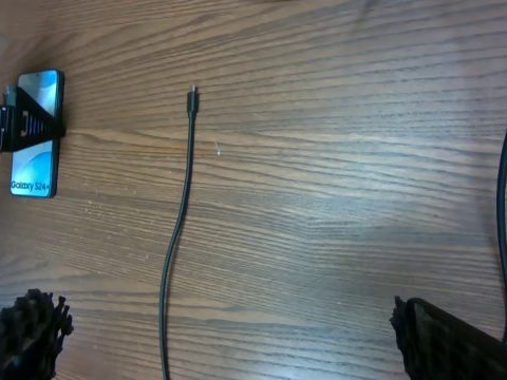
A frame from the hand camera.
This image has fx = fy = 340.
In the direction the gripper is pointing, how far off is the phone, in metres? 0.358
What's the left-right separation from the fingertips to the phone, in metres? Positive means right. -0.238
